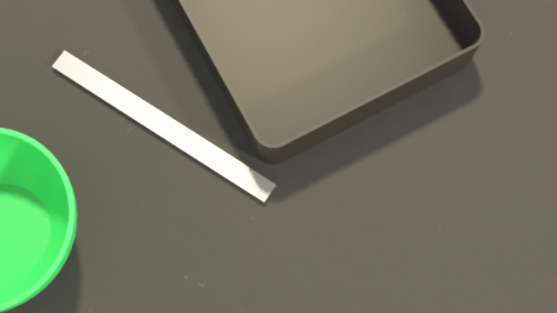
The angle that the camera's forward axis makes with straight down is 16°.
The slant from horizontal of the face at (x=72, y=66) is 0°.
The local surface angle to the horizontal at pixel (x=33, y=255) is 0°.
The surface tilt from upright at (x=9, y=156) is 32°.
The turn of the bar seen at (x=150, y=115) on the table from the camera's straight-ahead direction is 59°.
